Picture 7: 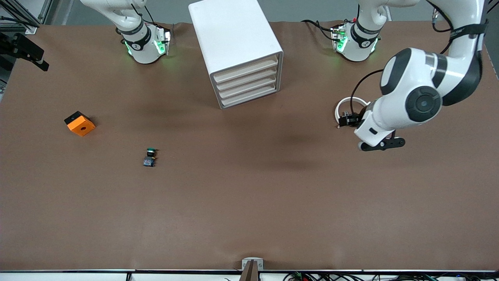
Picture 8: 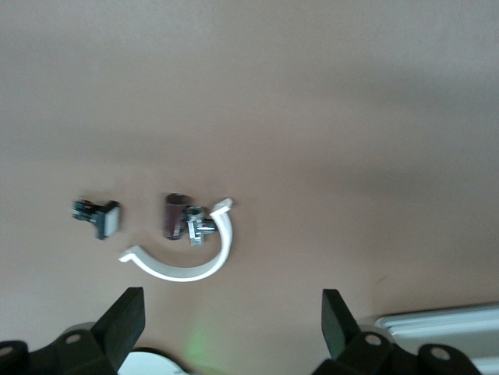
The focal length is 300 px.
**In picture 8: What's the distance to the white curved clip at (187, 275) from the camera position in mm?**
469 mm or so.

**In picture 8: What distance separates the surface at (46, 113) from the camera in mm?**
It's roughly 382 mm from the lens.

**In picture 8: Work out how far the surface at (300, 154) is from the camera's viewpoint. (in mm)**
That's 384 mm.

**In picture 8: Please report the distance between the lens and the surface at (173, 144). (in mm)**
Estimated at 389 mm.

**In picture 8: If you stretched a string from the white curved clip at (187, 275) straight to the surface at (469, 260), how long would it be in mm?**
Close to 425 mm.

